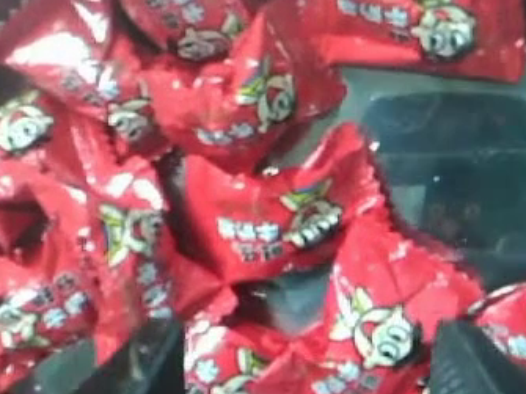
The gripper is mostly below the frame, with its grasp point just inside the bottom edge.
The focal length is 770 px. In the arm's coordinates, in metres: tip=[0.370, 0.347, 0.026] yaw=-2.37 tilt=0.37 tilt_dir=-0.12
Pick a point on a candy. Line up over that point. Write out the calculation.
Candy: at (372, 333)
Going straight down, the gripper lands at: (336, 337)
Gap right in the picture ≈ 0.007 m
Gap up in the picture ≈ 0.002 m
Picture right, in the arm's axes = (cos(yaw), sin(yaw)) = (cos(-2.37), sin(-2.37)) = (-0.717, -0.697)
Picture up, in the arm's axes = (-sin(yaw), cos(yaw)) = (0.697, -0.717)
Move = gap right × picture right + gap up × picture up = 0.007 × (-0.717, -0.697) + 0.002 × (0.697, -0.717) = (-0.004, -0.006) m
New position = tip + move = (0.370, 0.347) + (-0.004, -0.006) = (0.366, 0.341) m
Distance to move = √((-0.004)² + (-0.006)²) = 0.007 m
Lined up already (within 0.02 m)? 0.007 < 0.02, so yes
